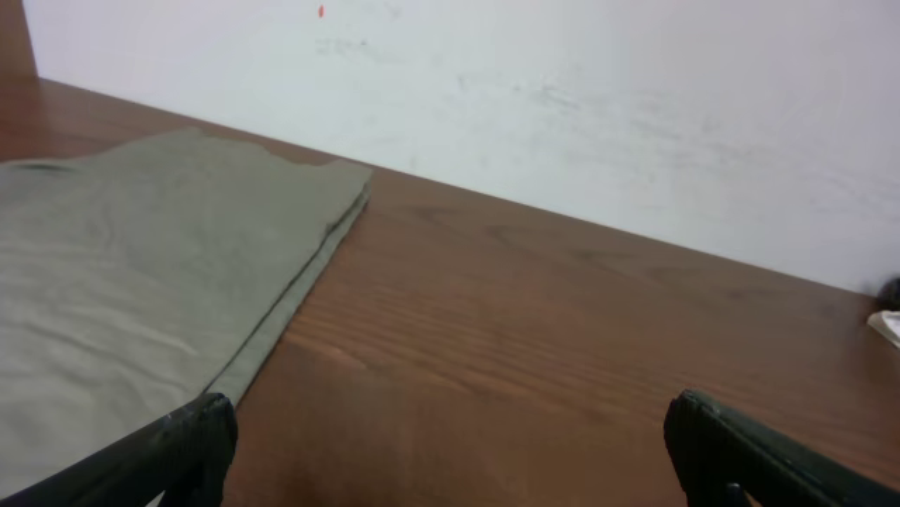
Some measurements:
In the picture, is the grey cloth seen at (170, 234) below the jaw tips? No.
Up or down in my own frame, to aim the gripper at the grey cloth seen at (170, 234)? Go down.
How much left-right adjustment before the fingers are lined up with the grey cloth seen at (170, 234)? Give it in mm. 228 mm left or so.
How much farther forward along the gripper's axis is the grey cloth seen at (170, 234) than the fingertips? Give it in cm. Around 26.3 cm to go.
